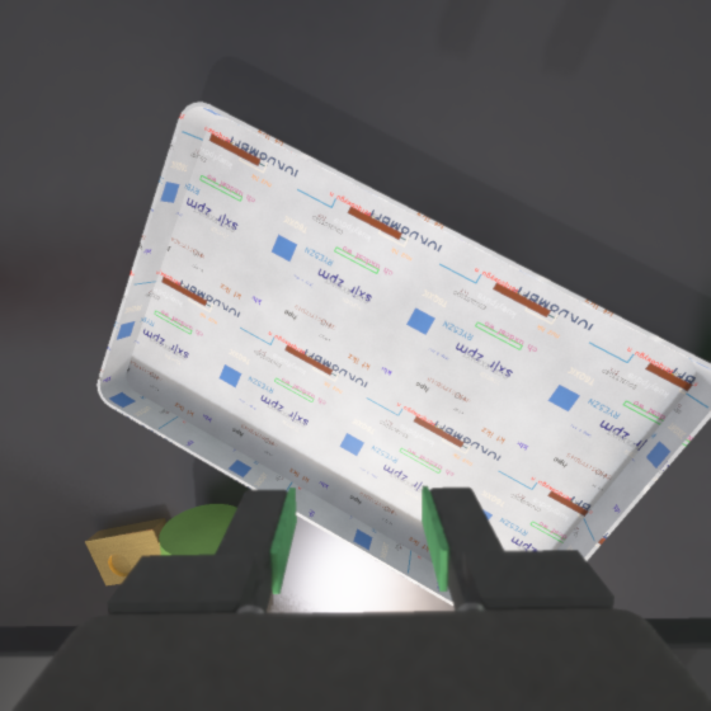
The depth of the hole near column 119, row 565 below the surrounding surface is 0.3 cm.
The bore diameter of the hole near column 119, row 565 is 1.9 cm.
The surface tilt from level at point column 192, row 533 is 90 degrees.
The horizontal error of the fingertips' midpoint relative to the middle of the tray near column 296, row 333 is 2.1 cm.
